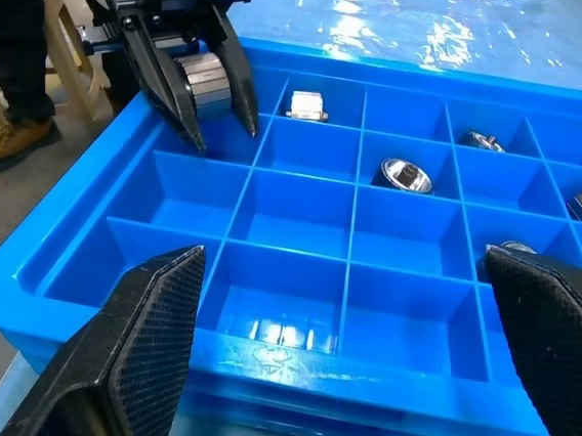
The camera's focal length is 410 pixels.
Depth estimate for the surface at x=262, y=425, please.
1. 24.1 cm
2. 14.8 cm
2
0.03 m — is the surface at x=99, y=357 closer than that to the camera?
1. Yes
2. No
2
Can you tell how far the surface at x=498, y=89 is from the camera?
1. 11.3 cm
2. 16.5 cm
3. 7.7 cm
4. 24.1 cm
4
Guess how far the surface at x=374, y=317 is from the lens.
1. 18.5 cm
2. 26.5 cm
1
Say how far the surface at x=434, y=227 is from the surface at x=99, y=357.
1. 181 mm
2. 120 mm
1
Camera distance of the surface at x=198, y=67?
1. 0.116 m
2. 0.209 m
2
